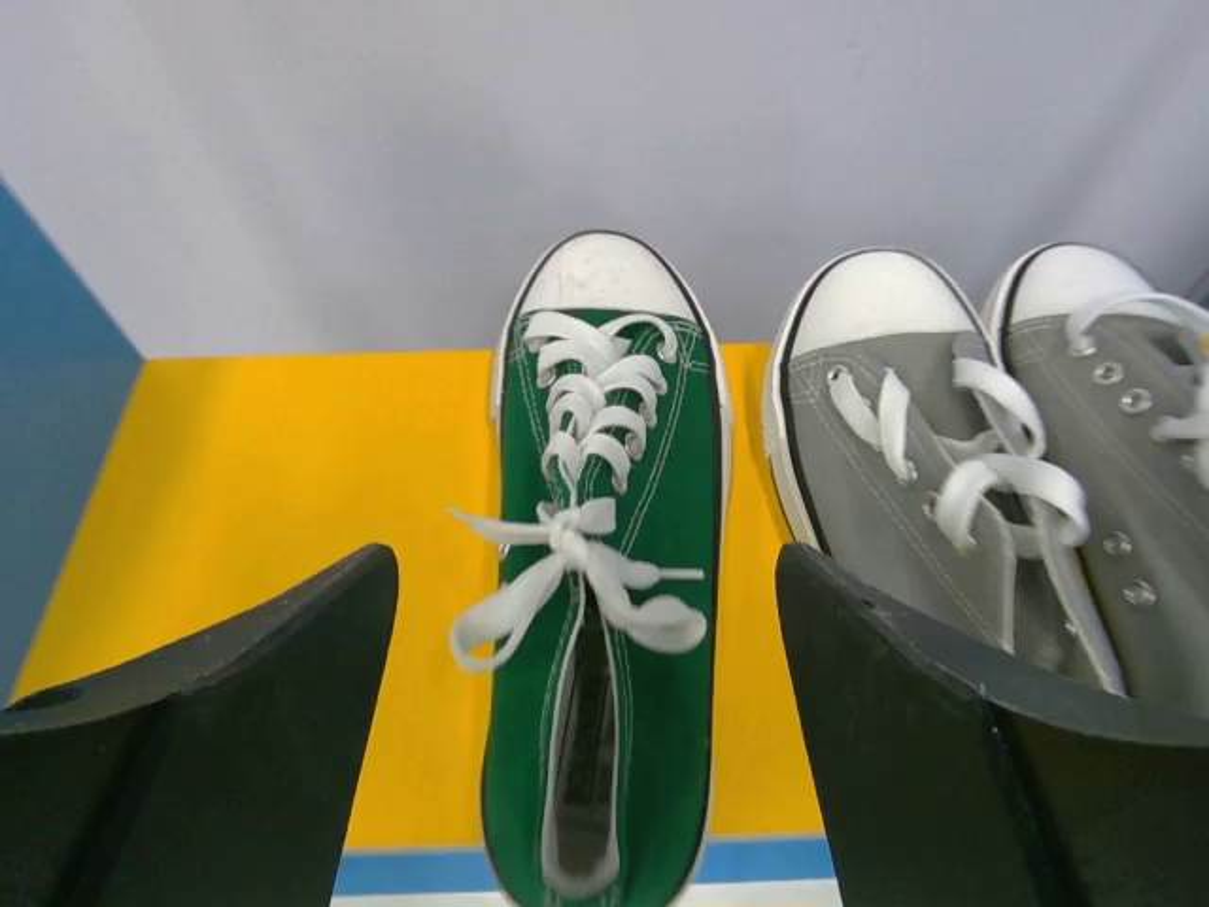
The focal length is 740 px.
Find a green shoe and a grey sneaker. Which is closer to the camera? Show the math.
Green shoe: at (614, 416), depth ~ 22.8 cm
Grey sneaker: at (1102, 348), depth ~ 26.3 cm
Comparison: 22.8 < 26.3
Closer: green shoe
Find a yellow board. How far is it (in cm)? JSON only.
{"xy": [254, 471], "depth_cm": 29.7}
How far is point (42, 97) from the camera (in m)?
0.36
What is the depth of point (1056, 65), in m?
0.35
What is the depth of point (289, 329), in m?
0.50
